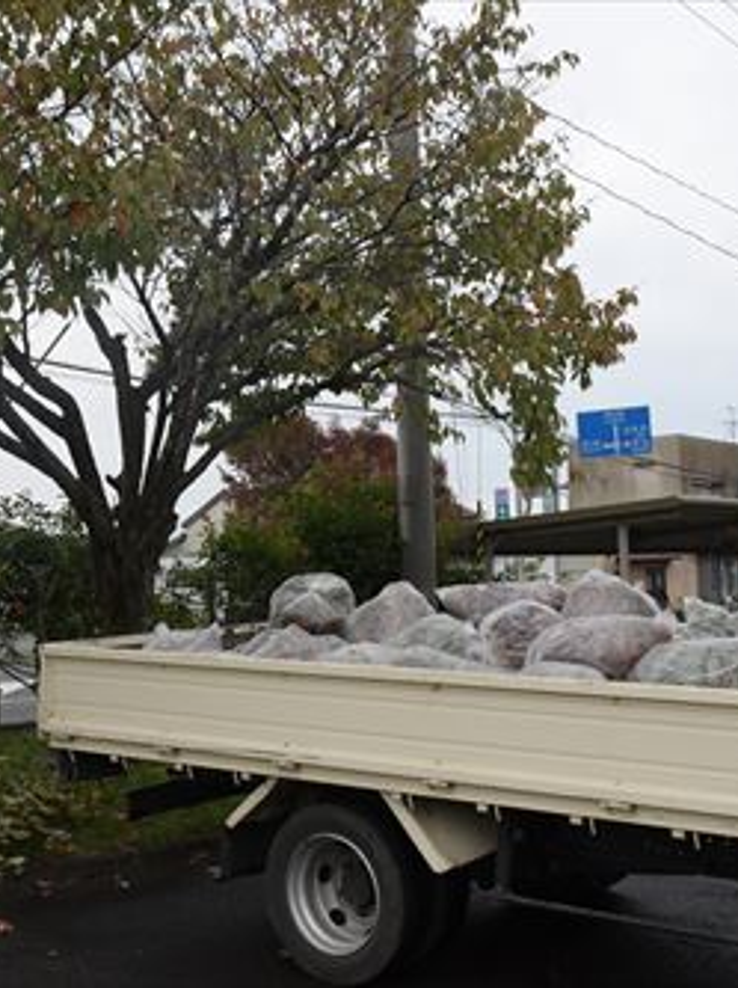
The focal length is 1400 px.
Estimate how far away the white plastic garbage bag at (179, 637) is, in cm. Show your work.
Edges: (147, 638), (224, 638)
Actual span ~ 38.0 cm
Span in the image = 224 - 147 = 77 px
Depth = focal length * actual span / span in the image = 1400 * 38.0 / 77 = 690.9 cm
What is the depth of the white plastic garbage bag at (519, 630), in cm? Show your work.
Edges: (543, 603), (494, 664)
Actual span ~ 33.3 cm
Span in the image = sqrt((543 - 494)**2 + (664 - 603)**2) = 78 px
Depth = focal length * actual span / span in the image = 1400 * 33.3 / 78 = 597.7 cm
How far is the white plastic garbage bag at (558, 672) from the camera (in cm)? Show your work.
Edges: (521, 669), (605, 676)
Actual span ~ 31.5 cm
Span in the image = sqrt((605 - 521)**2 + (676 - 669)**2) = 84 px
Depth = focal length * actual span / span in the image = 1400 * 31.5 / 84 = 525.0 cm
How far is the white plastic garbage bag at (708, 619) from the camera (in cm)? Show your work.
Edges: (681, 615), (729, 615)
Actual span ~ 20.6 cm
Span in the image = 729 - 681 = 48 px
Depth = focal length * actual span / span in the image = 1400 * 20.6 / 48 = 600.8 cm
